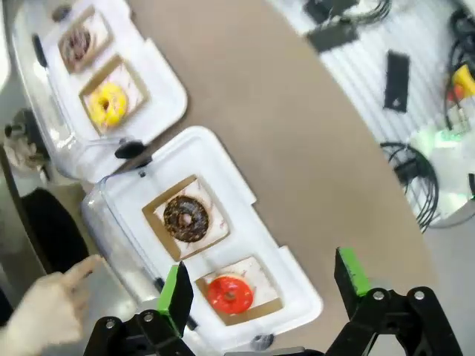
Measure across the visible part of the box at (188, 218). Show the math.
Physical size ≈ 13.4 cm
Edges: (158, 238), (217, 200)
Size in pixels = √((217 − 158)² + (238 − 200)²) = 70 px
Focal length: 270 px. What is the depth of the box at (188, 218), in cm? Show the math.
Distance = focal length × physical size ÷ size in pixels = 270 × 13.4 ÷ 70 = 51.7 cm
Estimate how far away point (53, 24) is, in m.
0.447
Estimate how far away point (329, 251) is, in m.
0.488
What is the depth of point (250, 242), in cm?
49.0
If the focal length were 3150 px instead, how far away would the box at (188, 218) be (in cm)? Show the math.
Distance = focal length × physical size ÷ size in pixels = 3150 × 13.4 ÷ 70 = 603.0 cm
